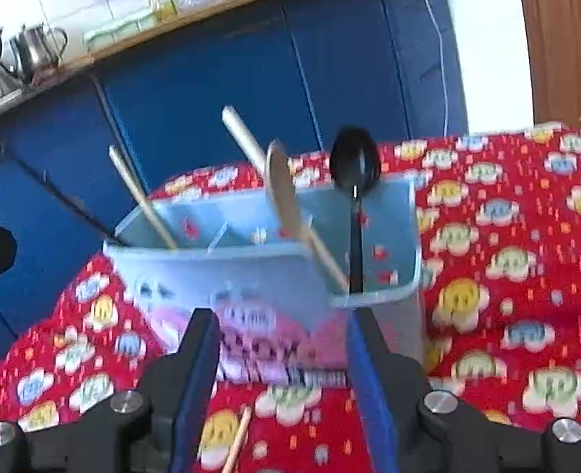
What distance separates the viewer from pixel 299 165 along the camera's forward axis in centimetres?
54.4

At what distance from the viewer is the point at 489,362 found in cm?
25.7

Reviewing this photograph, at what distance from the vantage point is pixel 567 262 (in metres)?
0.278

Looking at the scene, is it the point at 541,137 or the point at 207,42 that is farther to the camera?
the point at 207,42

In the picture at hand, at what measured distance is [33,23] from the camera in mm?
976

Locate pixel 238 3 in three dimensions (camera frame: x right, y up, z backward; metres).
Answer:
(-0.107, 0.483, -0.816)

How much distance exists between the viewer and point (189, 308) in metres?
0.262

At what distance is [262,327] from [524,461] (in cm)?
19.3

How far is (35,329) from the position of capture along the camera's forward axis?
1.303ft

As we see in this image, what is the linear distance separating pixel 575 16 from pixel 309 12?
85.7 centimetres

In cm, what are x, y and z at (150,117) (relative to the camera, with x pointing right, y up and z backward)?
(-27.4, 23.0, -80.0)

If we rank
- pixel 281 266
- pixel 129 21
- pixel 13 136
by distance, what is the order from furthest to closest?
pixel 129 21 → pixel 13 136 → pixel 281 266

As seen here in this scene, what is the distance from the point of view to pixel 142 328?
0.381m

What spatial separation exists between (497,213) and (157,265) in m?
0.282

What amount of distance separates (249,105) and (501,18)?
98.2cm

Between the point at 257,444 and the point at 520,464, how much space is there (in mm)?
204

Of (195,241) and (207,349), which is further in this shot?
(195,241)

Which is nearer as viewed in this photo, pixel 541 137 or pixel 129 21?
pixel 541 137

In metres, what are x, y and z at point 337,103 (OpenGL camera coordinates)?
(0.126, 0.352, -1.118)

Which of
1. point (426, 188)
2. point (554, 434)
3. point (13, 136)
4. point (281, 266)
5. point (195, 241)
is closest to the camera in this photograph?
point (554, 434)

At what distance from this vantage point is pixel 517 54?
1279 mm

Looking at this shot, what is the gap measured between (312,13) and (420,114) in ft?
1.867

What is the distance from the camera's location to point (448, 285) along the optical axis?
30.3cm
